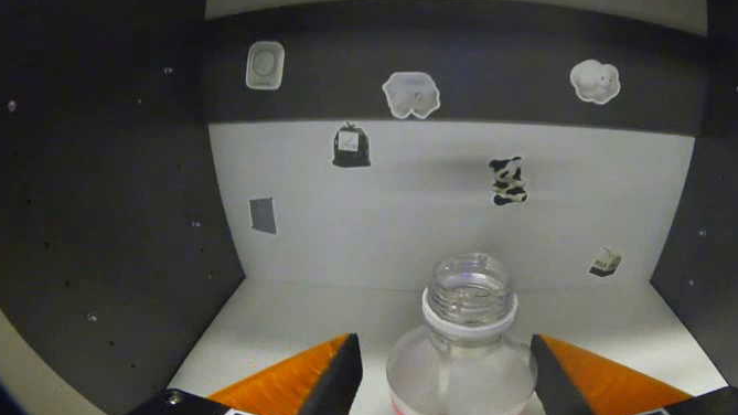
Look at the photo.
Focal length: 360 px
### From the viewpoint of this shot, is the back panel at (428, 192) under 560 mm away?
yep

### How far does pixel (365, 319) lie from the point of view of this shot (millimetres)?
333 mm

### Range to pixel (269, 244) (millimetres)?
377 mm

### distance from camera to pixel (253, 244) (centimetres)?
38.3 cm

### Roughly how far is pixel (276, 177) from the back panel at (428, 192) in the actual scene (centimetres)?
14.7 cm

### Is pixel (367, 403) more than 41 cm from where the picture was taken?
nope

